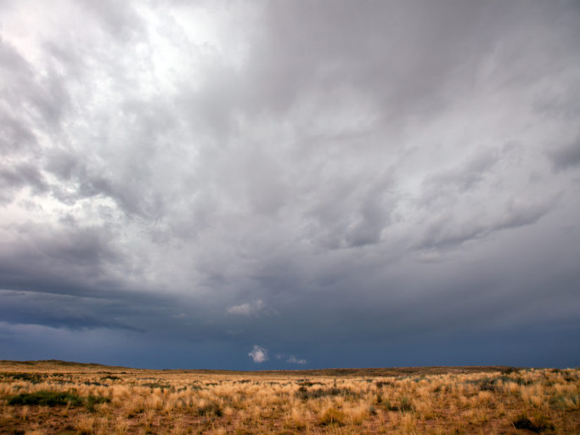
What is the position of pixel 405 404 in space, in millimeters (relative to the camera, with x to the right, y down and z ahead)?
(5876, 9718, 15662)

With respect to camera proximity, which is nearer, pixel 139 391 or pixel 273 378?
pixel 139 391

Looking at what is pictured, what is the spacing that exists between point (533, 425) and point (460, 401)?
17.1 ft

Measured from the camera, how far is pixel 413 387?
21791 millimetres

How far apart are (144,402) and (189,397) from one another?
3713 millimetres

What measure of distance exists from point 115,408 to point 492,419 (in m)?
18.5

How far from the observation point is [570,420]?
11276 mm

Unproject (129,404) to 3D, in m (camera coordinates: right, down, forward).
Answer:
(-9.42, 11.03, 17.01)

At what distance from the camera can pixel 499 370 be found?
202 feet

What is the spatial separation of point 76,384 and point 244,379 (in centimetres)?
2847

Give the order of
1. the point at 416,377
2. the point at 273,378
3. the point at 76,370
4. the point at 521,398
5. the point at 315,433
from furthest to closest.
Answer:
the point at 76,370 → the point at 273,378 → the point at 416,377 → the point at 521,398 → the point at 315,433

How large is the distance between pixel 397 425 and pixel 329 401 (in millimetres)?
5359

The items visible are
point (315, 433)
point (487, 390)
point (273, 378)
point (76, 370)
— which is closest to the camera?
point (315, 433)

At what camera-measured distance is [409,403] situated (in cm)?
1586

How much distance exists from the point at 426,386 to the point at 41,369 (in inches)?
3129

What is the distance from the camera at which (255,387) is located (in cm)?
2614

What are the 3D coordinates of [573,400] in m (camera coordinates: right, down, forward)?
(11.80, 7.73, 13.07)

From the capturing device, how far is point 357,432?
11616mm

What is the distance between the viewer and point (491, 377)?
24.3 m

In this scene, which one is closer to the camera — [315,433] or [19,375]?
[315,433]

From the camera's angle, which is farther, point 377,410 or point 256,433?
point 377,410

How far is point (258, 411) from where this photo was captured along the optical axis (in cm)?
1555

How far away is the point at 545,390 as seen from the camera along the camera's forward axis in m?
16.2
